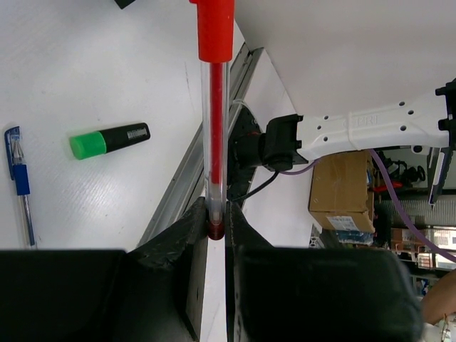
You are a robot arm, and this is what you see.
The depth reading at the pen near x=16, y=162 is 26.1 centimetres.
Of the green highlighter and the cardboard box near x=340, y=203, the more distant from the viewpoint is the cardboard box.
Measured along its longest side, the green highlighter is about 10.3 centimetres.
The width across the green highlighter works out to 2.6 centimetres.
